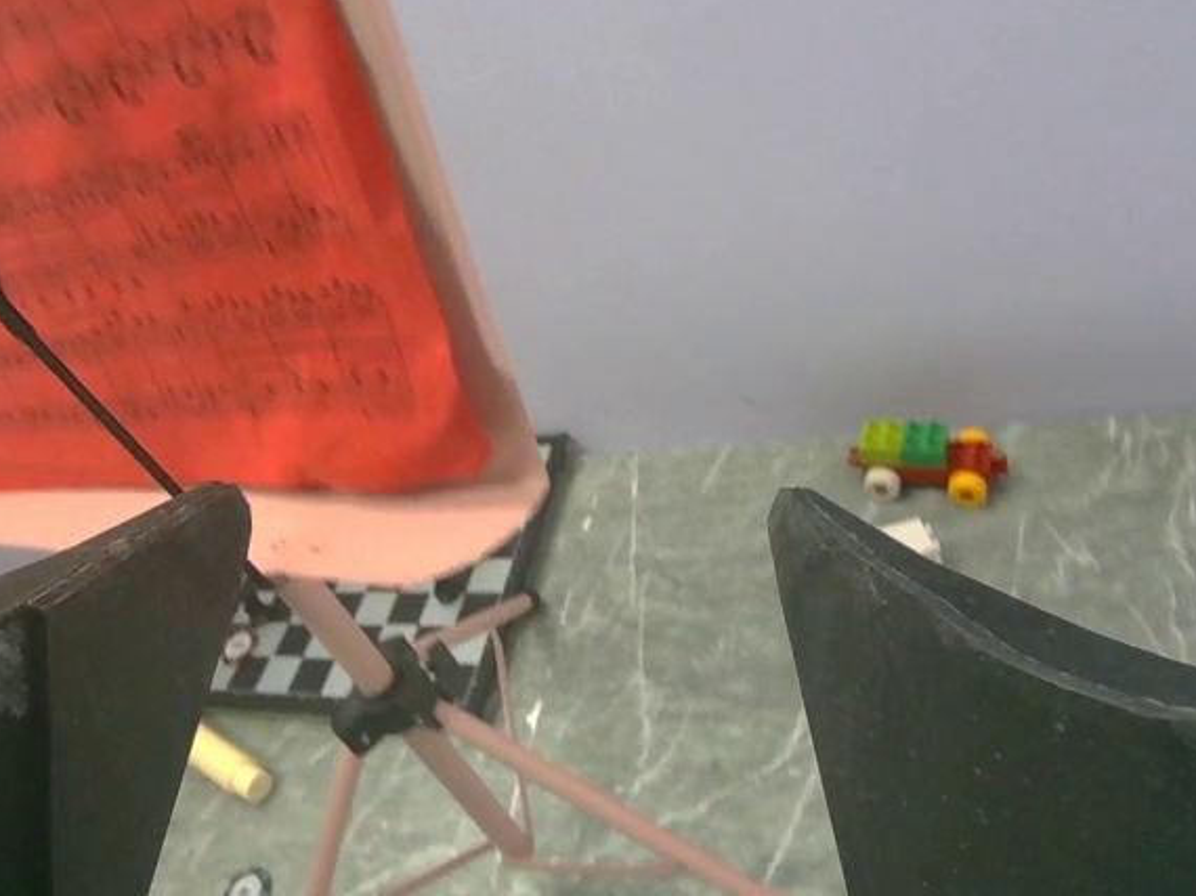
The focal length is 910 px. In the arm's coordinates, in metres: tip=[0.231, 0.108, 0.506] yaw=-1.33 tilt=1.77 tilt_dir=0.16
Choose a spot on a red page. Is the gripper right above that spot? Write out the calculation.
Red page: at (156, 206)
Where the gripper would land: below the image
Error right in the image ≈ -0.077 m
Error up in the image ≈ 0.091 m
Image right, in the arm's axes = (cos(yaw), sin(yaw)) = (cos(-1.33), sin(-1.33)) = (0.238, -0.971)
Image up, in the arm's axes = (-sin(yaw), cos(yaw)) = (0.971, 0.238)
Move = error right × image right + error up × image up = -0.077 × (0.238, -0.971) + 0.091 × (0.971, 0.238) = (0.070, 0.096) m
Target = tip + move = (0.231, 0.108) + (0.070, 0.096) = (0.301, 0.204) m
Length of the move = √(0.070² + 0.096²) = 0.119 m
Lined up (within 0.02 m)? 0.119 ≥ 0.02, so no
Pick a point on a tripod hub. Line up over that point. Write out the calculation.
Tripod hub: at (387, 712)
Where the gripper would land: below the image
Error right in the image ≈ -0.173 m
Error up in the image ≈ 0.154 m
Image right, in the arm's axes = (cos(yaw), sin(yaw)) = (cos(-1.33), sin(-1.33)) = (0.238, -0.971)
Image up, in the arm's axes = (-sin(yaw), cos(yaw)) = (0.971, 0.238)
Move = error right × image right + error up × image up = -0.173 × (0.238, -0.971) + 0.154 × (0.971, 0.238) = (0.108, 0.205) m
Target = tip + move = (0.231, 0.108) + (0.108, 0.205) = (0.339, 0.313) m
Length of the move = √(0.108² + 0.205²) = 0.232 m
Lined up before moving (within 0.02 m)? 0.232 ≥ 0.02, so no
